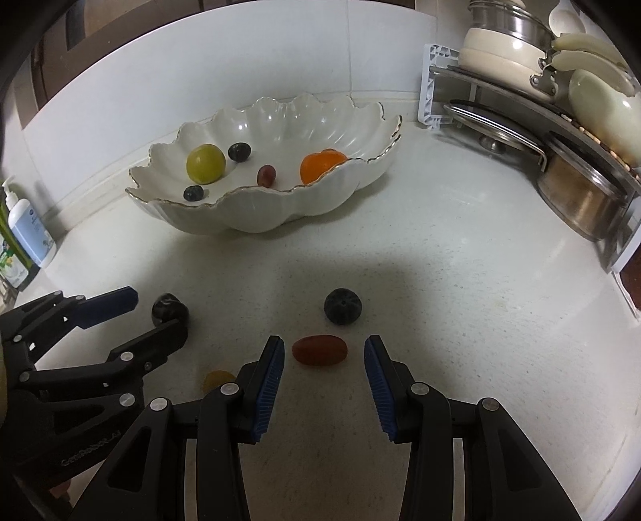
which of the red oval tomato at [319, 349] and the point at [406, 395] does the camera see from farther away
red oval tomato at [319, 349]
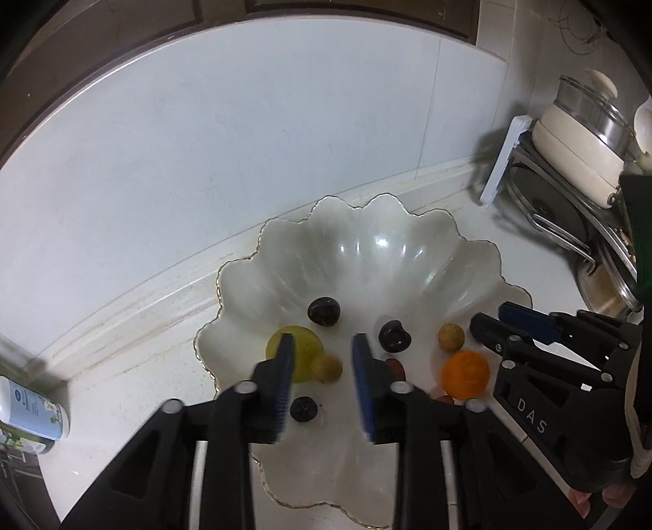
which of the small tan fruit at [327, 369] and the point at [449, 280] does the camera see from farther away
point at [449, 280]
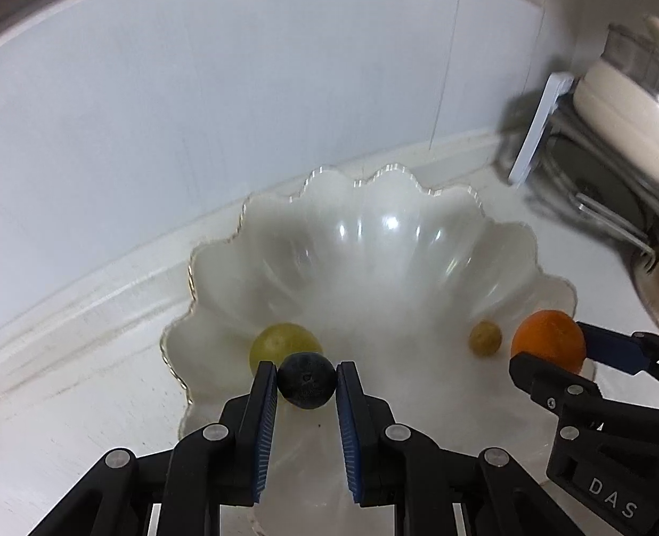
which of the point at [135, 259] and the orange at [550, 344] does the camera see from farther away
point at [135, 259]
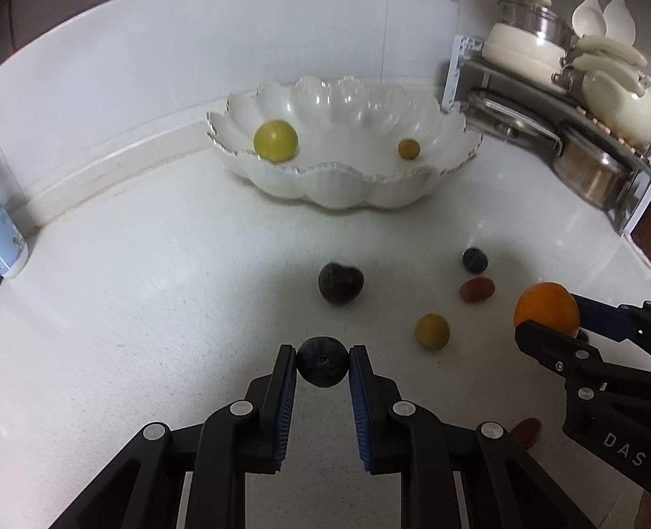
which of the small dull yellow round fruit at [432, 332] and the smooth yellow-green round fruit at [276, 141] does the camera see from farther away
smooth yellow-green round fruit
